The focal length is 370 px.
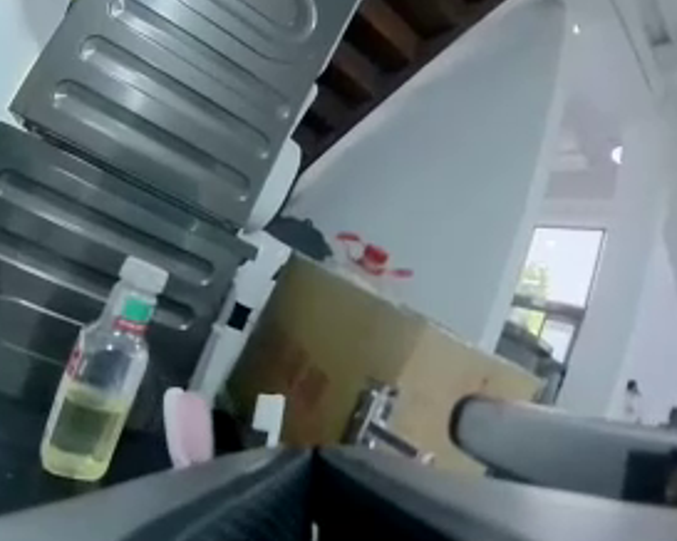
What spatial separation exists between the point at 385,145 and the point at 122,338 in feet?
6.121

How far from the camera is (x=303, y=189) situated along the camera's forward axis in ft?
8.017

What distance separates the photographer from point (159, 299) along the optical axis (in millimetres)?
631

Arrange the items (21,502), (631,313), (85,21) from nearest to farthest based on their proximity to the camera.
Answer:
(21,502), (85,21), (631,313)

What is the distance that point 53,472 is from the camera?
25.4 cm

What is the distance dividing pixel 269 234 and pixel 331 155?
107.7 centimetres

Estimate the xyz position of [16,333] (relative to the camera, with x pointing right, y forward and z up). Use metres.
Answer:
(-0.537, 0.494, -0.111)

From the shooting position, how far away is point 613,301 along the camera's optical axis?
5.197ft

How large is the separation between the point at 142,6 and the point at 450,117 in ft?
4.746

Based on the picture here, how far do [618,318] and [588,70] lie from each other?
123.3cm

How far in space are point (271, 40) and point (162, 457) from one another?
0.747 meters

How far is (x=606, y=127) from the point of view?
1947 mm

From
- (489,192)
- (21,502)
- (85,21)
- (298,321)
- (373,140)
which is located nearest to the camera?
(21,502)

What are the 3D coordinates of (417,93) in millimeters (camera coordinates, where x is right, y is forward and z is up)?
(446, 1922, 966)

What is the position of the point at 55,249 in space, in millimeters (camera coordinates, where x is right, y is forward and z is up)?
(-466, 519, 33)

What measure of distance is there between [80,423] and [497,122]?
1.637m

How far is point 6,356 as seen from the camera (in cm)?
48.7

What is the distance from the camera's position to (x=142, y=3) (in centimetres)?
52.4

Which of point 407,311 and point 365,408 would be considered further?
point 407,311

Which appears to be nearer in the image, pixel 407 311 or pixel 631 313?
pixel 407 311

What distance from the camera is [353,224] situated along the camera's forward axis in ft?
6.167

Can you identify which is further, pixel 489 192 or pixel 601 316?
pixel 601 316

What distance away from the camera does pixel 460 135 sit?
1563 mm
